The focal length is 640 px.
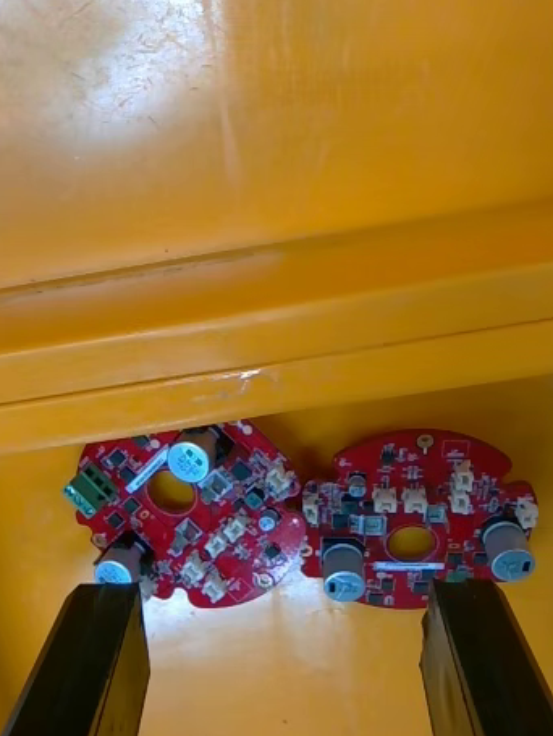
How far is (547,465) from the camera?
25.0cm

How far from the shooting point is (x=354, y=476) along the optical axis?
0.24 metres

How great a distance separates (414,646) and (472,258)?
0.618ft

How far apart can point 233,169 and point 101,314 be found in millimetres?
69

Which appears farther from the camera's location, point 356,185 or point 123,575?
point 123,575

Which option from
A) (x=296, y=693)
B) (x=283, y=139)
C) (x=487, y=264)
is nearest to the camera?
(x=487, y=264)

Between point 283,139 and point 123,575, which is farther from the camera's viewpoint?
point 123,575

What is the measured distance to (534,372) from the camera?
0.17 metres

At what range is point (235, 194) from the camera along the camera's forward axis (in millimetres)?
216

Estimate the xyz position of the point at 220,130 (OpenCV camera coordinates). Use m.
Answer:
(-0.019, -0.080, 0.208)

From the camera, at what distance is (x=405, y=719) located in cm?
30.4

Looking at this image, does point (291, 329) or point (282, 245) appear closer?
point (291, 329)

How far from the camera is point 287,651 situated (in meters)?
0.29

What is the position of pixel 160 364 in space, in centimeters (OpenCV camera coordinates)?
(-3.1, -0.1, 17.3)

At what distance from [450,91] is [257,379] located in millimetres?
117

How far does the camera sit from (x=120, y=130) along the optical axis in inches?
8.25

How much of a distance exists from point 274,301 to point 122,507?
12.9 centimetres

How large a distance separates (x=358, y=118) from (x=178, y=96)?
6.1 centimetres

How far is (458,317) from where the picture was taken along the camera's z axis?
0.539 feet

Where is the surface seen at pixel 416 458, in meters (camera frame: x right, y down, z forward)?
(0.053, 0.034, 0.242)

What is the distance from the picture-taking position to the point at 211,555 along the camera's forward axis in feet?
0.84

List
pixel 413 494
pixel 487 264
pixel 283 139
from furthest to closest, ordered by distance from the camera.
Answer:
pixel 413 494 > pixel 283 139 > pixel 487 264

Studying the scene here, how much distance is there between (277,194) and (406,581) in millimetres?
164
